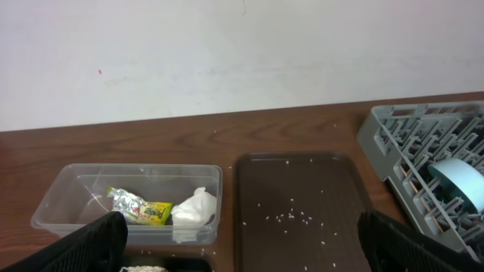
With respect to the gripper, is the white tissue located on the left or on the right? left
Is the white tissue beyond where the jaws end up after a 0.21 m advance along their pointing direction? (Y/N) Y
